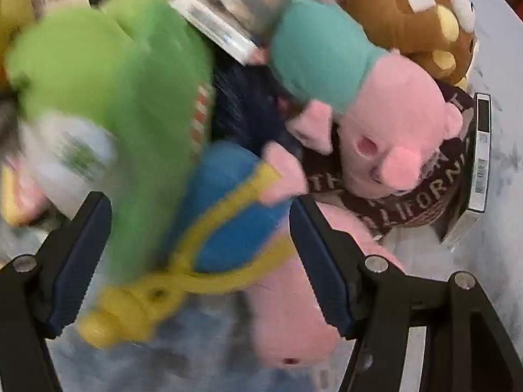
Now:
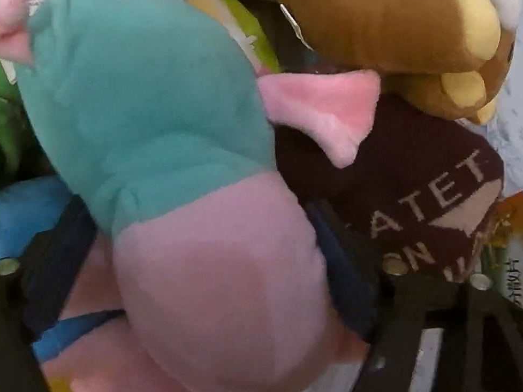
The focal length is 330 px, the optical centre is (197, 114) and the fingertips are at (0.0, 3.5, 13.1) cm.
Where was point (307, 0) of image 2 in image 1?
[369, 20]
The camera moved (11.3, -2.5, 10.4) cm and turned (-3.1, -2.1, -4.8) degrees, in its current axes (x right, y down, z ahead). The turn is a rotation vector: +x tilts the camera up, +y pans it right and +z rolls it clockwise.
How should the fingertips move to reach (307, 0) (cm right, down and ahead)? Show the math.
Match in image 1: (369, 20)
Lens distortion: too large to triangulate
Depth ≈ 13.7 cm
Right of the camera ≈ 5.0 cm
Down from the camera ≈ -5.1 cm
From the fingertips = (right, down, depth) − fingertips = (5.0, -5.1, 13.7) − (0.0, 3.5, 13.1) = (5.0, -8.6, 0.6) cm
If I closed now, would that point be between the fingertips? no
